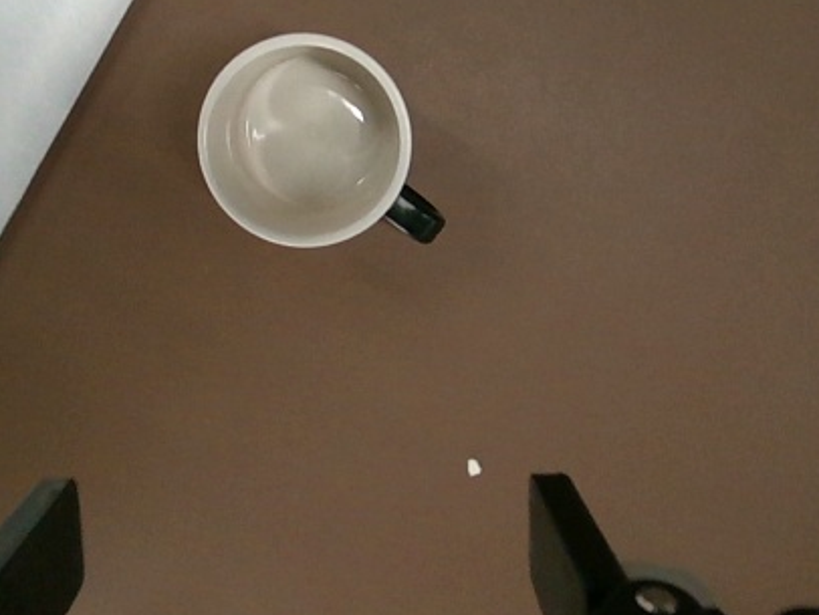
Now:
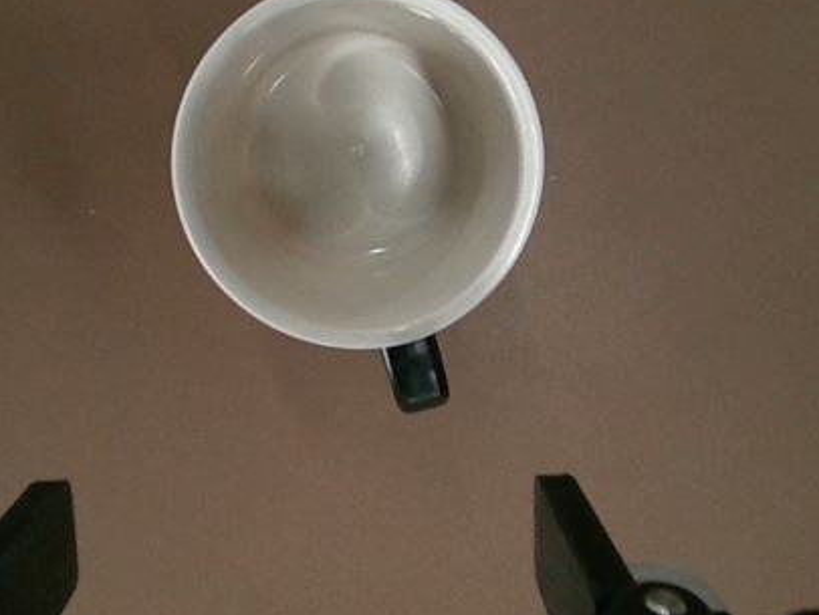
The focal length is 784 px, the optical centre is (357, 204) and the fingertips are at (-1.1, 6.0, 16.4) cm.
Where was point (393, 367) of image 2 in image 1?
[398, 223]
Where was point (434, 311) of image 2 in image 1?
[393, 181]
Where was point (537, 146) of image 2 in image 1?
[383, 72]
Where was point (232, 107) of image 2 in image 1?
[235, 160]
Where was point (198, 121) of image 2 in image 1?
[223, 181]
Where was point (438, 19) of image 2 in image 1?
[291, 45]
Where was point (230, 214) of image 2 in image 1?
[277, 214]
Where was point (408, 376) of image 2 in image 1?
[411, 222]
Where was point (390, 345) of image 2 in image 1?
[385, 211]
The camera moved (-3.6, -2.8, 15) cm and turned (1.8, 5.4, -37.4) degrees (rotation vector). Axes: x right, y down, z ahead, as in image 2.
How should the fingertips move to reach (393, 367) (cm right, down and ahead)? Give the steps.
Match in image 1: (398, 223)
Lens distortion: small
Corrected for the turn = (398, 223) rotated by (-1.8, -5.4, 37.4) degrees = (301, 244)
Shift in y = 244 - 367 = -123 px
Pixels from centre = 244 - 204 = 40 px
Depth = (focal length × move down - pixels from centre × move ahead) / shift = (784 × (-2.8) - 40 × 15) / (-123) = (-2195.2 - 600) / (-123) = -2795.2 / (-123) = 22.7 cm
Right of the camera = (x - centre x) × depth / focal length = (393 - 357) × 22.7 / 784 = 1.0 cm
Down from the camera = (y - centre y) × depth / focal length = (367 - 204) × 22.7 / 784 = 4.7 cm
Offset = (right, down, depth) - fingertips = (1.0, 4.7, 22.7) - (-1.1, 6.0, 16.4) = (2.1, -1.3, 6.3) cm
Between the fingers? no
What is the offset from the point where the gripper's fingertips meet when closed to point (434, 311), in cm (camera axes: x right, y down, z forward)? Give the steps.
Match in image 1: (393, 181)
Lens distortion: small
Corrected for the turn = (393, 181) rotated by (-1.8, -5.4, 37.4) degrees = (323, 207)
Shift in x = 323 - 434 = -111 px
Pixels from centre = 323 - 357 = -34 px
Depth = (focal length × move right - pixels from centre × move ahead) / shift = (784 × (-3.6) - (-34) × 15) / (-111) = (-2822.4 - (-510)) / (-111) = -2312.4 / (-111) = 20.8 cm
Right of the camera = (x - centre x) × depth / focal length = (434 - 357) × 20.8 / 784 = 2.0 cm
Down from the camera = (y - centre y) × depth / focal length = (311 - 204) × 20.8 / 784 = 2.8 cm
Offset = (right, down, depth) - fingertips = (2.0, 2.8, 20.8) - (-1.1, 6.0, 16.4) = (3.1, -3.2, 4.4) cm
Between the fingers? no
